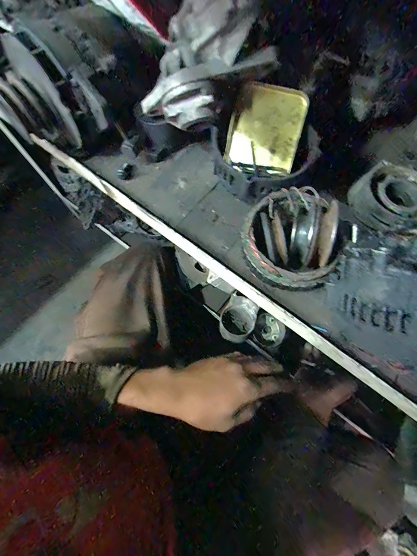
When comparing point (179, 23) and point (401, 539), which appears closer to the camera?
point (179, 23)

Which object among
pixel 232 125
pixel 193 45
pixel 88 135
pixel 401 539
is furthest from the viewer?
pixel 401 539

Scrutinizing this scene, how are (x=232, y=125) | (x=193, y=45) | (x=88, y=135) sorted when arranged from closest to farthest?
(x=193, y=45)
(x=232, y=125)
(x=88, y=135)

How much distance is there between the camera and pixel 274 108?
35.3cm

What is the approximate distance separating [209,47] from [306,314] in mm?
351

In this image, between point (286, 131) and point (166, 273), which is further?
point (166, 273)

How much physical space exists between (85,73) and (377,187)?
1.415 feet

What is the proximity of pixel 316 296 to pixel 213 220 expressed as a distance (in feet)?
0.62

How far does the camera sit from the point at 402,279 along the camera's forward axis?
205 millimetres

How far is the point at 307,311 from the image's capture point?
1.112 feet

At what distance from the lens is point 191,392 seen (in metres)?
0.29

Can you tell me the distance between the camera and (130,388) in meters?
0.29

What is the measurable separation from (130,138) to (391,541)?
38.33 inches

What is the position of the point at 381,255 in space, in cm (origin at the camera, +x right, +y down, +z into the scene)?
(14.6, -1.9, 21.2)

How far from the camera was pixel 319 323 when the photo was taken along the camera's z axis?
33.1 centimetres

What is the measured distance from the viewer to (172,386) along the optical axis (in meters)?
0.29

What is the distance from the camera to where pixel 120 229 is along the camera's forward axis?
2.404ft

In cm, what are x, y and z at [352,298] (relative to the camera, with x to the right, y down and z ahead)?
(14.0, 2.0, 24.5)

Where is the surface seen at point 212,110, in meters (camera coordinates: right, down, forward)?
(0.005, -0.225, 0.338)

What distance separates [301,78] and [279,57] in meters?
0.05

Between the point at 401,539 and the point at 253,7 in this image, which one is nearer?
the point at 253,7

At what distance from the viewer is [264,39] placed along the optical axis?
284mm
